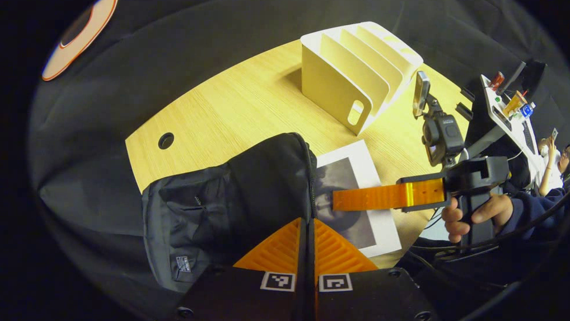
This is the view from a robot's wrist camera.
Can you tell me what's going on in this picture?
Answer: A wide-angle view shows grippers with orange fingers over a wooden table that holds a black bag, a printed sheet and a pale divided organiser, with a person's hand holding one of the devices at the right.
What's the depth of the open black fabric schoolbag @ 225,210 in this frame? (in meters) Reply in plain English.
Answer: The open black fabric schoolbag @ 225,210 is at a depth of 0.345 metres.
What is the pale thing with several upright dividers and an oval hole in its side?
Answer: It looks like a desktop file organiser.
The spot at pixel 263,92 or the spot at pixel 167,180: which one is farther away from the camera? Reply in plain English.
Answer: Between the spot at pixel 263,92 and the spot at pixel 167,180, the object deeper in the scene is the spot at pixel 263,92.
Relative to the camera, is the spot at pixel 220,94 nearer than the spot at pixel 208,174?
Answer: no
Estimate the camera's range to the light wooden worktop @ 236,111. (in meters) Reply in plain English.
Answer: The light wooden worktop @ 236,111 lies at roughly 0.531 metres from the camera.
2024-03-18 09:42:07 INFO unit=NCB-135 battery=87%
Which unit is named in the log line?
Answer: The unit named in the log line is NCB-135.
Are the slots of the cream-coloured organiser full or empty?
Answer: The slots look empty.
